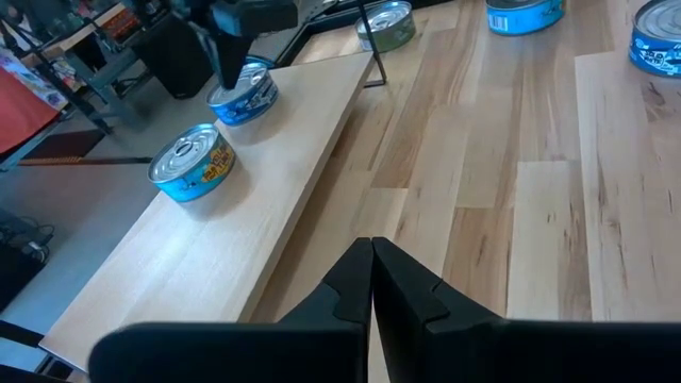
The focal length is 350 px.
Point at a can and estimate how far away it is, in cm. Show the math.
Position in the image: (193, 164)
Edge pixels: (162, 188), (224, 139)
Span in pixels = sqrt((224 - 162)**2 + (188 - 139)**2) = 79 px
Actual span ~ 7.6 cm
Distance = focal length * actual span / span in pixels = 350 * 7.6 / 79 = 33.7 cm
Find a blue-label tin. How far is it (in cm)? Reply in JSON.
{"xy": [509, 20], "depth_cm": 39.2}
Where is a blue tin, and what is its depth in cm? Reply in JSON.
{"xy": [655, 35], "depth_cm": 27.5}
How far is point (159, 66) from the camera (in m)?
3.030
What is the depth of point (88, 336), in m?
0.277
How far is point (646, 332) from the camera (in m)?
0.035
